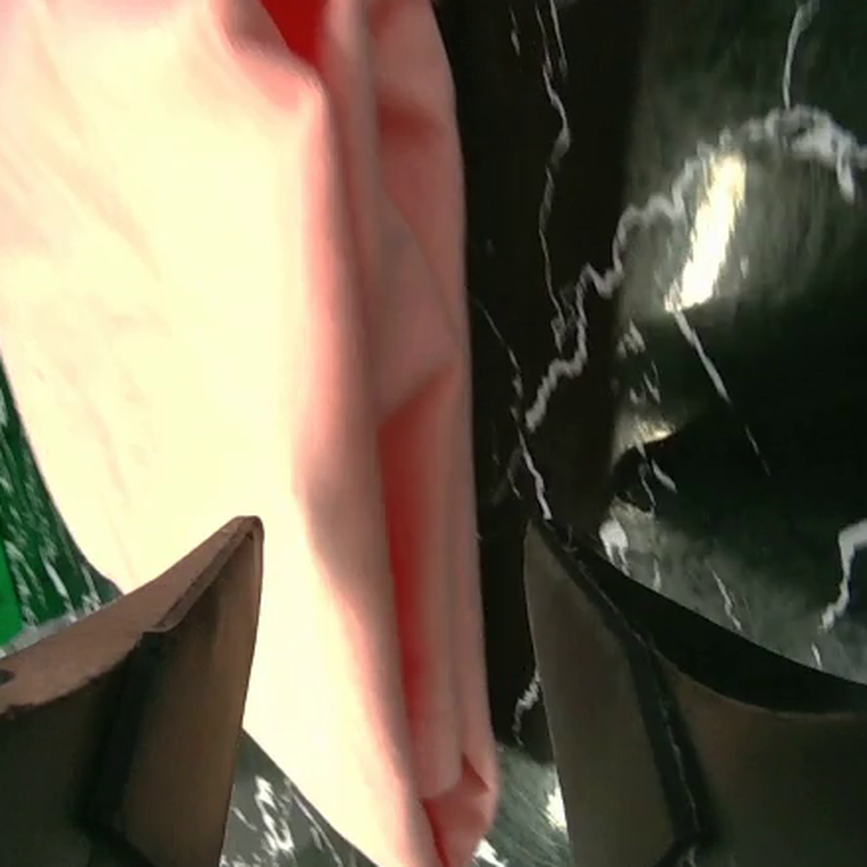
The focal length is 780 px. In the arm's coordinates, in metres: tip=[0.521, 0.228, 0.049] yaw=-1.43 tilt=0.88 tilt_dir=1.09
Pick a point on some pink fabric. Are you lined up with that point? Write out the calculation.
Pink fabric: at (198, 139)
Where the gripper would land if lowered vertically: (391, 529)
Gap right in the picture ~ -0.038 m
Gap up in the picture ~ 0.070 m
Picture right, in the arm's axes = (cos(yaw), sin(yaw)) = (cos(-1.43), sin(-1.43)) = (0.140, -0.990)
Picture up, in the arm's axes = (-sin(yaw), cos(yaw)) = (0.990, 0.140)
Move = gap right * picture right + gap up * picture up = -0.038 * (0.140, -0.990) + 0.070 * (0.990, 0.140) = (0.064, 0.047) m
New position = tip + move = (0.521, 0.228) + (0.064, 0.047) = (0.585, 0.275) m
Distance to move = sqrt(0.064**2 + 0.047**2) = 0.079 m
Lined up (within 0.02 m)? 0.079 >= 0.02, so no
